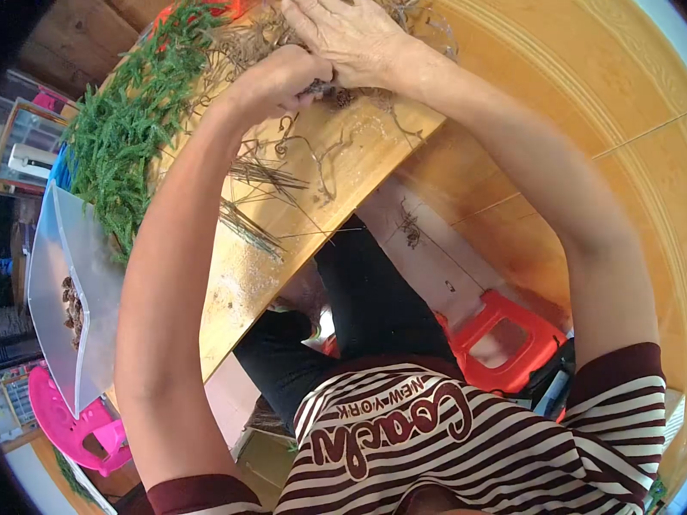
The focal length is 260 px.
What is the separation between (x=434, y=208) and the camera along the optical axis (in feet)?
3.165

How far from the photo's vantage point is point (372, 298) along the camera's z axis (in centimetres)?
49.6

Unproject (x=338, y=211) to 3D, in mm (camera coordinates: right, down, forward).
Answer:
(-6, -52, 300)

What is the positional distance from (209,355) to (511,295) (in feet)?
3.300

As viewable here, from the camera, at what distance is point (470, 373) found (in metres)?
0.561

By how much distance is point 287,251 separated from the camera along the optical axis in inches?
12.00

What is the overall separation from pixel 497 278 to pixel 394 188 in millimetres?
550

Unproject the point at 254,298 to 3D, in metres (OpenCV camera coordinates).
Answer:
(-0.110, 0.049, 0.308)

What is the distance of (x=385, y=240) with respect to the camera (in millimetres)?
1056

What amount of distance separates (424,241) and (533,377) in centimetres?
65.2

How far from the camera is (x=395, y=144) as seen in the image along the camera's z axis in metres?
0.295

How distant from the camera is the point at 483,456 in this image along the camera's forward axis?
0.159 meters

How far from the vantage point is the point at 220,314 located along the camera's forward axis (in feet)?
1.030

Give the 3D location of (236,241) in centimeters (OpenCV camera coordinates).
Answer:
(-13.5, -2.1, 31.2)

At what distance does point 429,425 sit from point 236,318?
0.261 m

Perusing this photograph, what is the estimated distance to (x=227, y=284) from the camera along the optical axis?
313 millimetres
